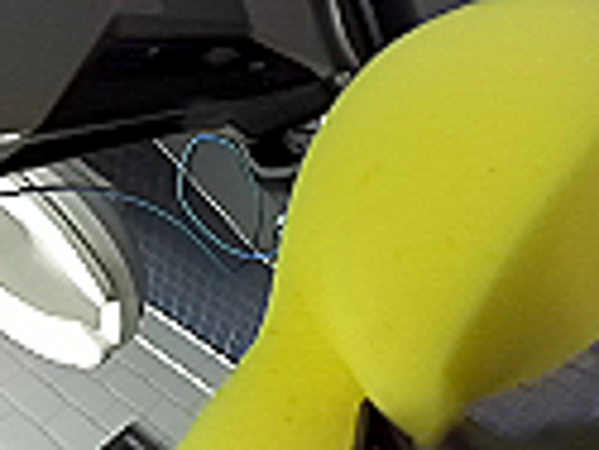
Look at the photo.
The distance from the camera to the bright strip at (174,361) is 1.151 m.
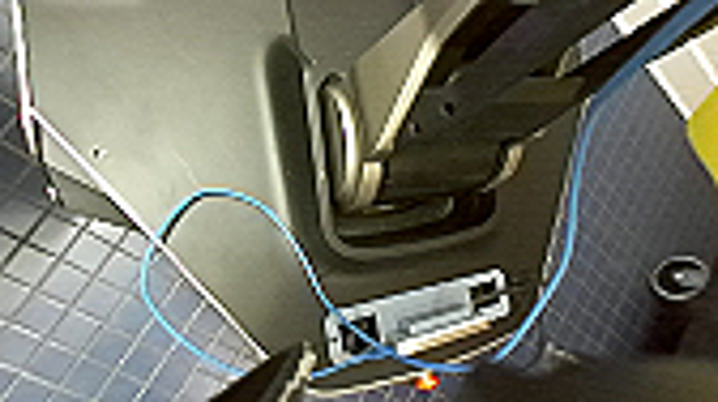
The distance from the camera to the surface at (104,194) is 0.328 m.
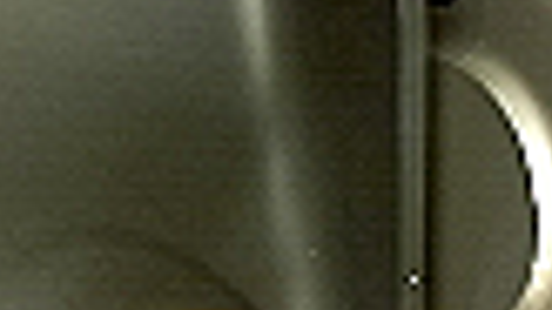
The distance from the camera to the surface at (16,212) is 0.183 m.
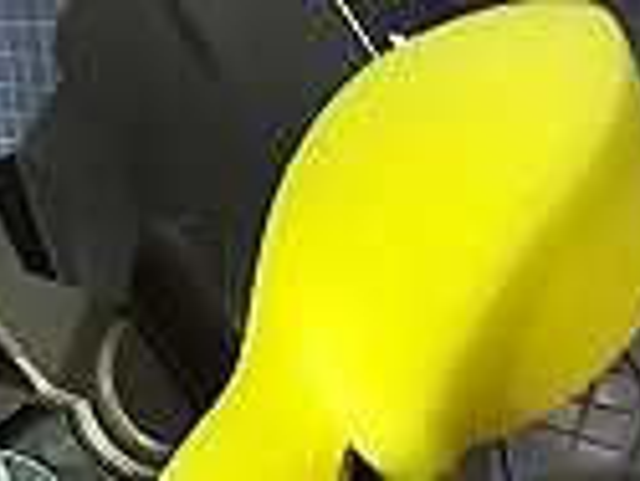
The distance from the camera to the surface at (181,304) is 0.324 m.
